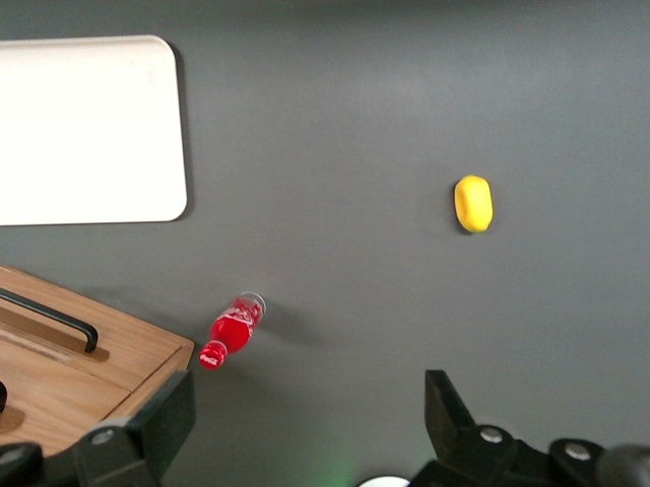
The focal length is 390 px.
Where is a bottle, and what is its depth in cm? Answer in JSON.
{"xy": [231, 332], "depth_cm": 50.4}
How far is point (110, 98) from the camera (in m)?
0.580
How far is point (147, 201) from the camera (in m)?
0.604
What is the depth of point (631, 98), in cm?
57.1
